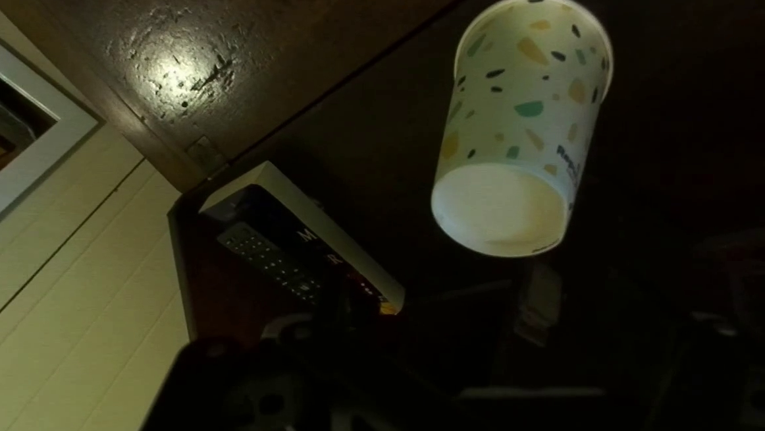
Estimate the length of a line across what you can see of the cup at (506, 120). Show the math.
Actual span ≈ 6.6 cm
Edges: (451, 104), (589, 144)
Span in pixels = sqrt((589 - 451)^2 + (144 - 104)^2) = 144 px
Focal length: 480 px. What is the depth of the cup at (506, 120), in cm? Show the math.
Depth = focal length * actual span / span in pixels = 480 * 6.6 / 144 = 22.0 cm
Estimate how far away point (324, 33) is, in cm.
30.7
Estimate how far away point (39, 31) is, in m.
0.403
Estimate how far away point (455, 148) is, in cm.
21.2
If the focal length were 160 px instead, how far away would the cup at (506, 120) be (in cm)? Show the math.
Depth = focal length * actual span / span in pixels = 160 * 6.6 / 144 = 7.3 cm
